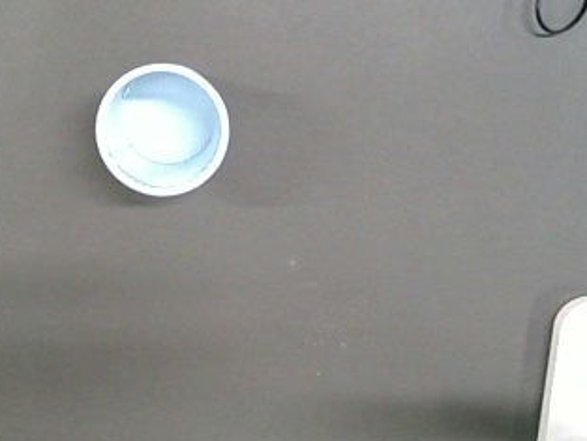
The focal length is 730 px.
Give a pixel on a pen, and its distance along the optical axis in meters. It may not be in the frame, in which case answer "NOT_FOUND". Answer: NOT_FOUND
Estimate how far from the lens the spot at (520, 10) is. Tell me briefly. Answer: Approximately 0.592 metres.
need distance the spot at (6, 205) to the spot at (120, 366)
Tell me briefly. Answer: Somewhere around 0.171 metres.
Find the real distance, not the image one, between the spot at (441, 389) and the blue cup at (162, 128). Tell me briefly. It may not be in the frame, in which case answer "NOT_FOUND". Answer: Looks like 0.332 metres.
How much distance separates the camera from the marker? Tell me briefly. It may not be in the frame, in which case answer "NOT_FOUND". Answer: NOT_FOUND
